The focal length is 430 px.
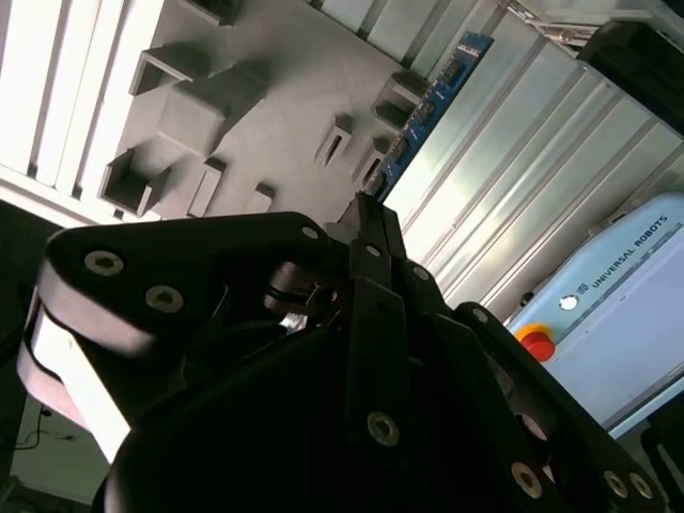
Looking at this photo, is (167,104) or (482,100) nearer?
(167,104)

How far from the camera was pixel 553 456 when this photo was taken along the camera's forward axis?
94 mm

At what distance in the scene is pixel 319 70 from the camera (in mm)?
323

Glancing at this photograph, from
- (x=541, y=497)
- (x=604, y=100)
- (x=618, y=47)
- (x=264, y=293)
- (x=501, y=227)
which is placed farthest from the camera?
(x=501, y=227)

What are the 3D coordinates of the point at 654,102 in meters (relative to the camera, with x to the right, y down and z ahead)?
(0.152, -0.073, 0.202)

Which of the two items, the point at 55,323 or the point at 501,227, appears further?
the point at 501,227

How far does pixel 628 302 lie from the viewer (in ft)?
1.29

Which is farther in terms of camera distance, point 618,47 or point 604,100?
point 604,100

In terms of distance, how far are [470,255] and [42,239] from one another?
1.43 m

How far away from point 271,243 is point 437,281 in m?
0.35

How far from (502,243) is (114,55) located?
1.210 feet

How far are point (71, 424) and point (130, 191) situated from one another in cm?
175.9

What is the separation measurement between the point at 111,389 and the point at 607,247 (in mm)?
392

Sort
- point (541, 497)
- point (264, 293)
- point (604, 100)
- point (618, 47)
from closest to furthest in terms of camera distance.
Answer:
point (541, 497)
point (264, 293)
point (618, 47)
point (604, 100)

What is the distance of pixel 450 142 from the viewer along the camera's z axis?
0.35 m

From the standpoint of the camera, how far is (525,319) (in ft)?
1.30

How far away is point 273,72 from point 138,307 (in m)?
0.29

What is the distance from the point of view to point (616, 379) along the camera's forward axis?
0.45 meters

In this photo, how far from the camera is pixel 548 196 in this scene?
1.238 feet

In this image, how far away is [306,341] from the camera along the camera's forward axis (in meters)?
0.08

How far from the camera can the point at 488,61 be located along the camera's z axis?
323 millimetres

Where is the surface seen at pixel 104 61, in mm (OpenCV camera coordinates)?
(-185, -150, 328)

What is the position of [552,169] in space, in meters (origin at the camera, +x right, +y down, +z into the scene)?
(0.183, -0.073, 0.365)
